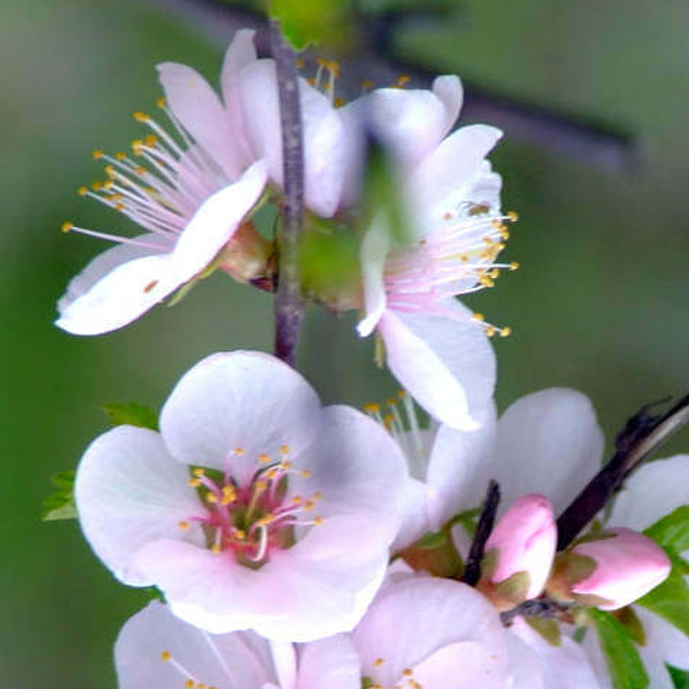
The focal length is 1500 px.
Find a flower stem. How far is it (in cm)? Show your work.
Pixel: (288, 199)
Endpoints: (277, 20), (291, 365)
Size in pixels = √((291 − 277)² + (365 − 20)²) = 345 px
True size ≈ 2.2 cm
Depth = focal length × true size / size in pixels = 1500 × 2.2 / 345 = 9.6 cm
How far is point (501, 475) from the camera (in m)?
0.117
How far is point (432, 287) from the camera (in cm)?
11.2
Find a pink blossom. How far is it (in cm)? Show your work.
Pixel: (432, 246)
Endpoints: (423, 90), (443, 421)
Size in pixels = √((443 − 423)² + (421 − 90)²) = 332 px
True size ≈ 2.4 cm
Depth = focal length × true size / size in pixels = 1500 × 2.4 / 332 = 10.8 cm
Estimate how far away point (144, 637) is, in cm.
11.1
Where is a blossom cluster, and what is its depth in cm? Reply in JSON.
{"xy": [349, 544], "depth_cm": 10.3}
